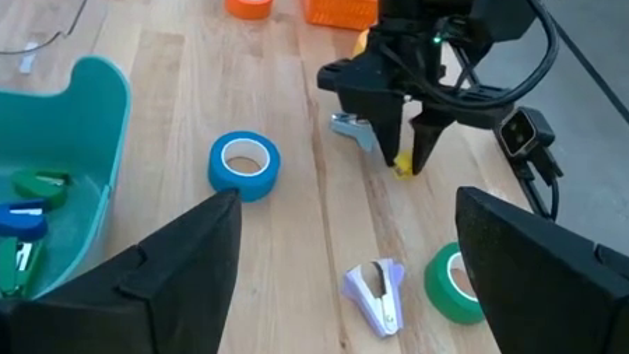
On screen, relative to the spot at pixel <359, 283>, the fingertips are higher.
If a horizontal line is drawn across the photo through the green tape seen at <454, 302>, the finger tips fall above it.
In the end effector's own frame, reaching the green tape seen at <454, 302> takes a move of 10.5 cm to the right, 19.2 cm down and 18.2 cm forward.
